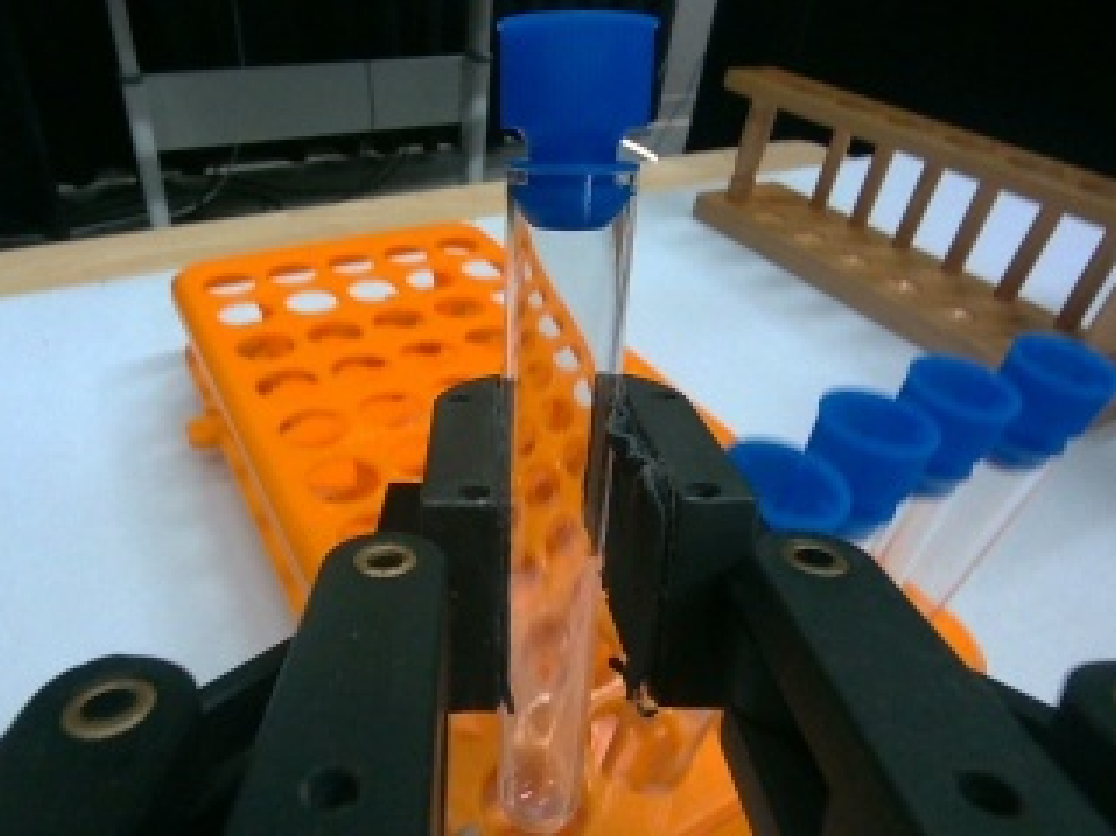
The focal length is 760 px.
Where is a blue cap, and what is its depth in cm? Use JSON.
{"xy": [953, 390], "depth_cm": 11.6}
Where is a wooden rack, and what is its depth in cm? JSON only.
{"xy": [960, 313], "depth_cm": 36.2}
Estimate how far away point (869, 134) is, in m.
0.36
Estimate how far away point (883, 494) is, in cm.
10.4
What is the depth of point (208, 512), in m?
0.24
